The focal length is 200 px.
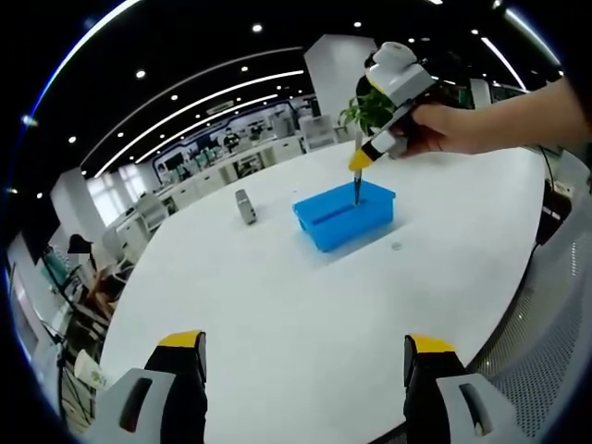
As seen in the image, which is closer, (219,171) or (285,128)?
(219,171)

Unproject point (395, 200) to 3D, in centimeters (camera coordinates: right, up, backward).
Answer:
(19.9, 8.8, -40.0)

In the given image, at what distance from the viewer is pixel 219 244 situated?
17.87 inches

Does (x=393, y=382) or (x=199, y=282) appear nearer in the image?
(x=393, y=382)

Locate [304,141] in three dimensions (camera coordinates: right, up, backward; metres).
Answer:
(-0.029, 1.449, -2.612)

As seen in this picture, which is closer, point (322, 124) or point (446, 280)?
point (446, 280)

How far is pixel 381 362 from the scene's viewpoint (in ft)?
0.524

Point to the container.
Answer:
(343,215)

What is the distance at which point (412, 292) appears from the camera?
0.214 metres

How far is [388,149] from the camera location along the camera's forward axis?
0.209m

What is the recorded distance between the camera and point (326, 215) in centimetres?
40.8

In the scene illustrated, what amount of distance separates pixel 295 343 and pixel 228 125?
5.541 m

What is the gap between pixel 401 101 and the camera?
0.529 feet

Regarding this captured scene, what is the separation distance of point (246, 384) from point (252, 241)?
0.301 m

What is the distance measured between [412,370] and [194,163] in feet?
18.953

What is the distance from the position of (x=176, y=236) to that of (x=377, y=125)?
861mm

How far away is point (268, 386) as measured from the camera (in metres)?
0.166

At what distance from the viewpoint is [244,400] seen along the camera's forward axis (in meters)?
0.154
